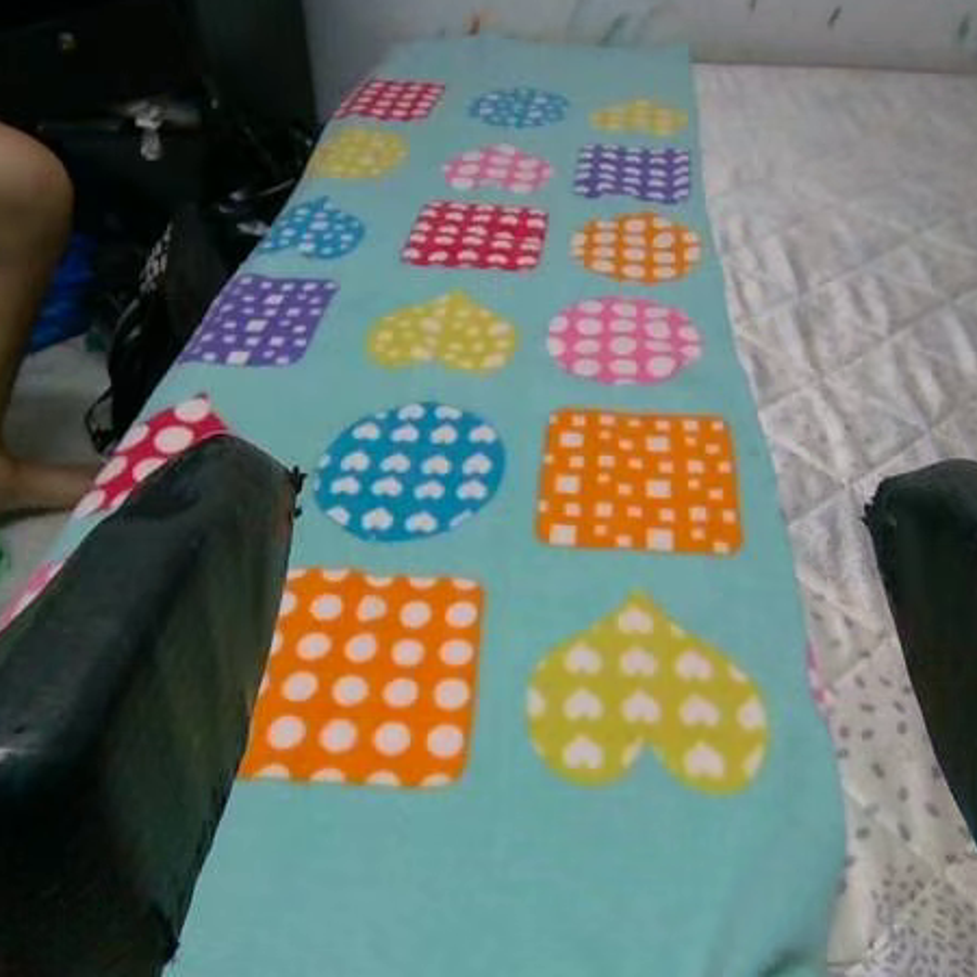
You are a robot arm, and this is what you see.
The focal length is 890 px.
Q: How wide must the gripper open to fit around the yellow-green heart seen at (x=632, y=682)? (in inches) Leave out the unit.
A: 4.9
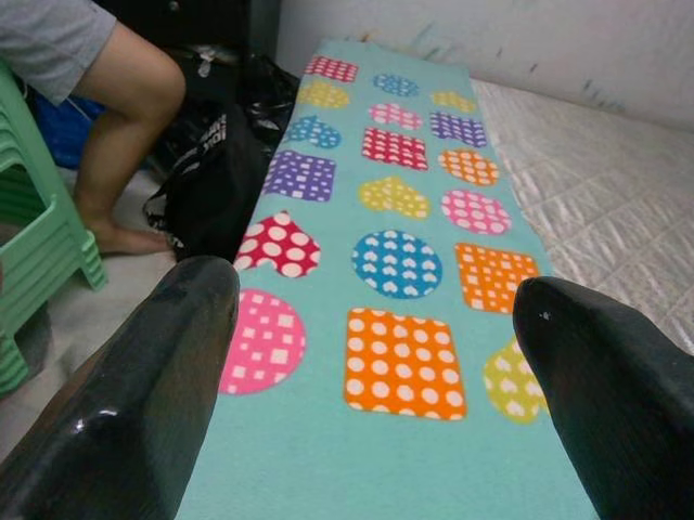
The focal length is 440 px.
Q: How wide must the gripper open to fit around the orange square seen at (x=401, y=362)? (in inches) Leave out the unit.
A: 5.3
